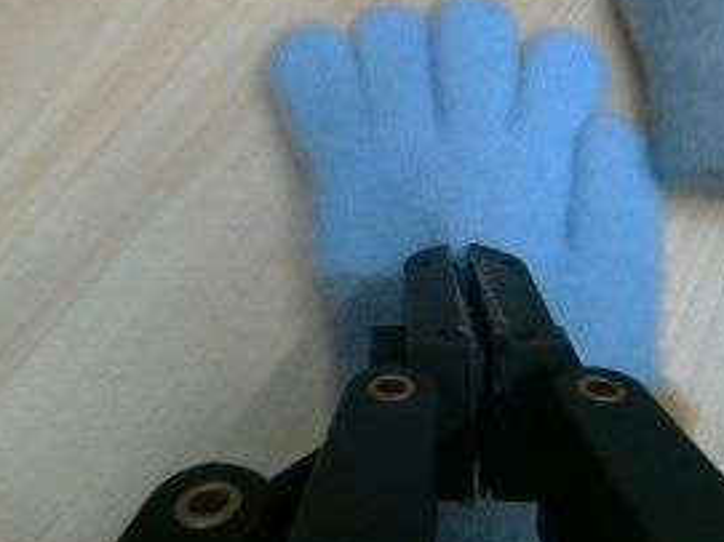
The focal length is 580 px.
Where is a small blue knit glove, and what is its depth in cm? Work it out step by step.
Location: (458, 150)
Endpoints: (314, 240), (645, 164)
Size in pixels = √((645 − 314)² + (240 − 164)²) = 340 px
True size ≈ 7.1 cm
Depth = focal length × true size ÷ size in pixels = 580 × 7.1 ÷ 340 = 12.1 cm
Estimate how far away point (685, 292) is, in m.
0.13
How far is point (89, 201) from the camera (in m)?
0.12
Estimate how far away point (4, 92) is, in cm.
12.9
